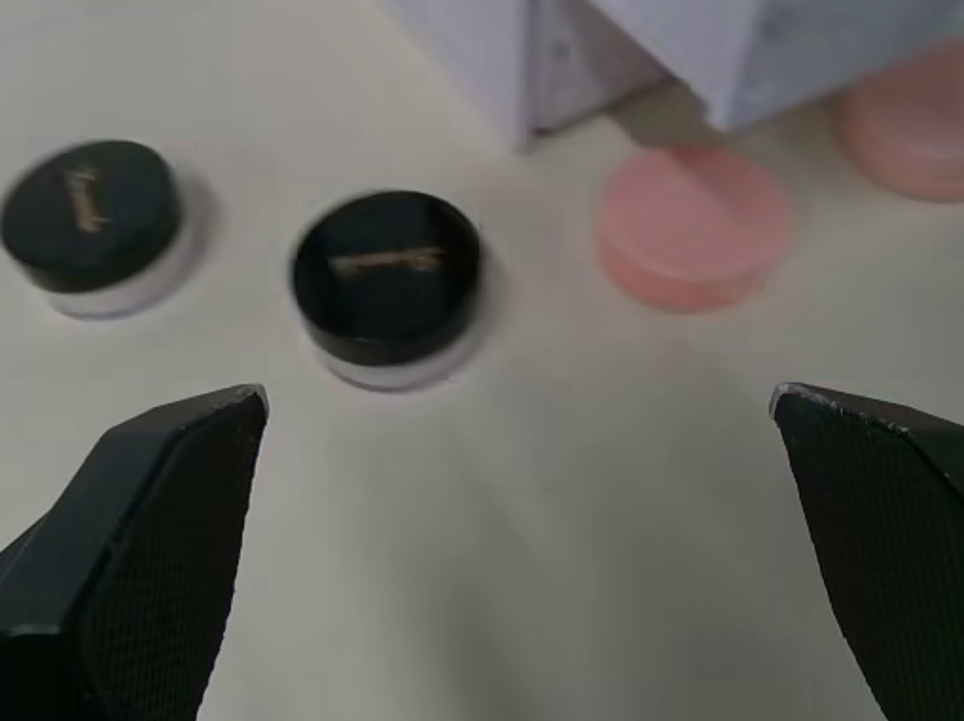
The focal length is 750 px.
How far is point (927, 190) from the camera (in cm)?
23.1
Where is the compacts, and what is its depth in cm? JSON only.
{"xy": [389, 275], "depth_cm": 20.2}
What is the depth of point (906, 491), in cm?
7.3
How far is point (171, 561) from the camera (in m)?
0.069
